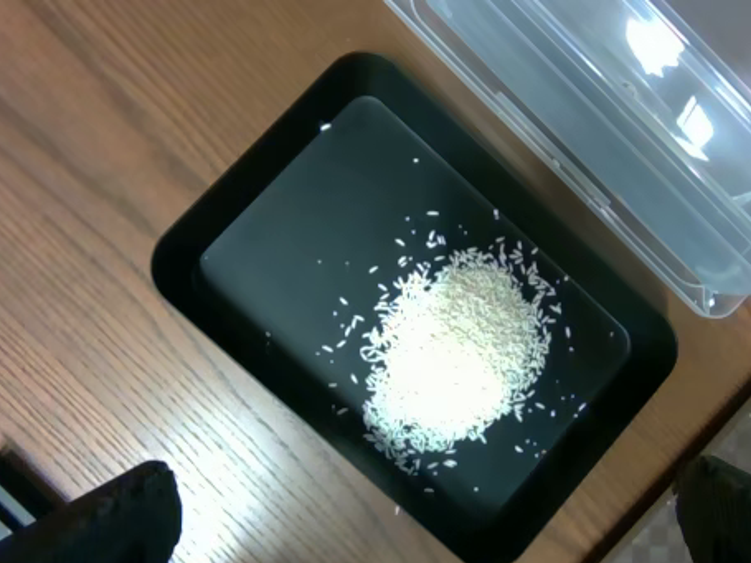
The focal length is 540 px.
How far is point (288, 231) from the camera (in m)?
0.341
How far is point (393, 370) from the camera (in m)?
0.343
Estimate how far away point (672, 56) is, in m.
0.367
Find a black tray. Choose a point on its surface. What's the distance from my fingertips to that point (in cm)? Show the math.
Where the fingertips would meet: at (419, 487), depth ≈ 9.5 cm
Black tray: at (363, 162), depth ≈ 34.8 cm
Forward = object depth − fingertip depth = 34.8 − 9.5 = 25.3 cm
Right of the fingertips ≈ -3.9 cm
Down from the fingertips ≈ -12.2 cm
Total distance = √(forward² + right² + down²) = √(25.3² + (-3.9)² + (-12.2)²) = 28.4 cm
